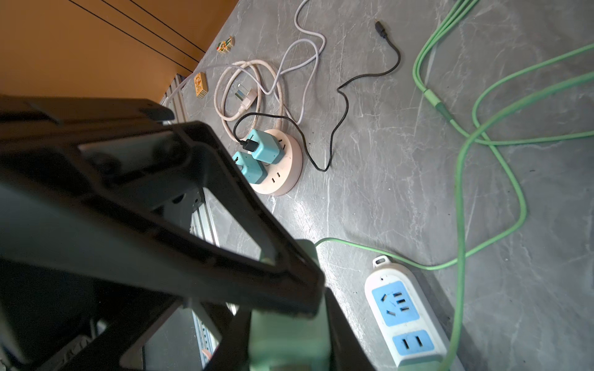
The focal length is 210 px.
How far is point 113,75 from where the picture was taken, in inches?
23 in
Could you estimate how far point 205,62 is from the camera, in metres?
0.55 m
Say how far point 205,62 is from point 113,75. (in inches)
11 in
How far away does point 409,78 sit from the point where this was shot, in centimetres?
26 cm
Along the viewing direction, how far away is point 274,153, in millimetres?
299 mm
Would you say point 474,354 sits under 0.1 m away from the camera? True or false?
false
